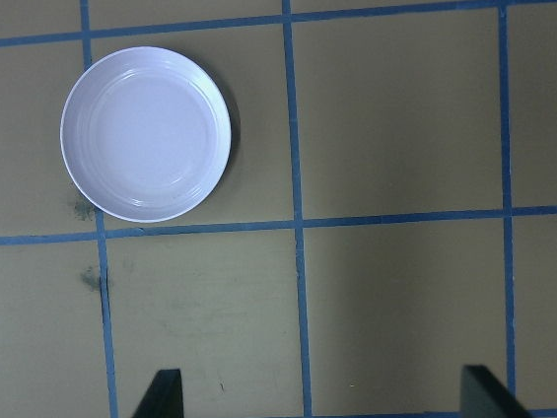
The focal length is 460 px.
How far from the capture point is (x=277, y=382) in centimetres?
54.9

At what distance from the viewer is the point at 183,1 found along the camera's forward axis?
537 millimetres

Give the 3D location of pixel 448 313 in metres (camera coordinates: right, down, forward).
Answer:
(0.198, 0.123, 0.530)

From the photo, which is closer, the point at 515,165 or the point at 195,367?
the point at 515,165

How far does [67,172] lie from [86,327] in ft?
0.631

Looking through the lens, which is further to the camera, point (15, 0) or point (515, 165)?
point (15, 0)

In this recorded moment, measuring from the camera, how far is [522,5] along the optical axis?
50.8 centimetres

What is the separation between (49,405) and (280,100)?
47.5 cm

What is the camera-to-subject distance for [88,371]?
56.7 centimetres

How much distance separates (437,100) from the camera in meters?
0.520

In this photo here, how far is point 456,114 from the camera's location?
51.9 centimetres

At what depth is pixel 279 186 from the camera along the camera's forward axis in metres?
0.539

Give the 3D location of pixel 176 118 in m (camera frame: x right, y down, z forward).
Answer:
(-0.120, -0.107, 0.540)

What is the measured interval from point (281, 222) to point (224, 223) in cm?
6.8

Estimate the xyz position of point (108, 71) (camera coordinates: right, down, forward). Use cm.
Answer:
(-19.6, -15.9, 53.0)

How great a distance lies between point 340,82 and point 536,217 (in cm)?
27.4

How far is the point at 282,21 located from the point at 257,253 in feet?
0.898

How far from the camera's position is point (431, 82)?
520mm

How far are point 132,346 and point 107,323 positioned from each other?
0.041 meters

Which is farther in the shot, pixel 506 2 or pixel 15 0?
pixel 15 0

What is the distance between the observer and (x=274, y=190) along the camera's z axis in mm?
539
